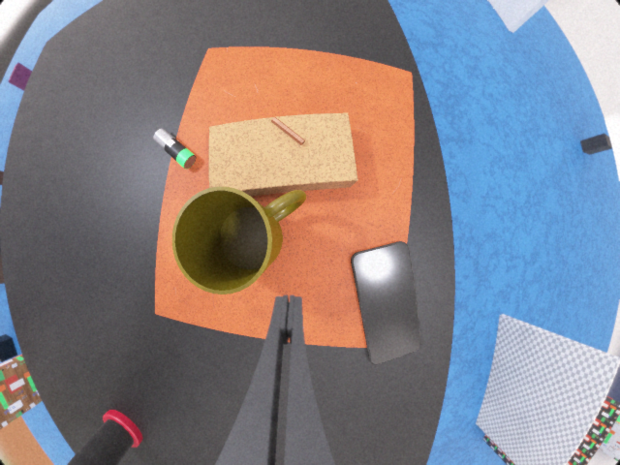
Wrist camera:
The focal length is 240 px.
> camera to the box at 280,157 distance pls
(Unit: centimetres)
23.6
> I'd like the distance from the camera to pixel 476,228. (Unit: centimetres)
98.6
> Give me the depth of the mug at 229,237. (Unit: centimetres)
26.8
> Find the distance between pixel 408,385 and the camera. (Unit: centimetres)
28.3
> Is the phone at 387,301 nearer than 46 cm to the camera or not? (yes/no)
yes
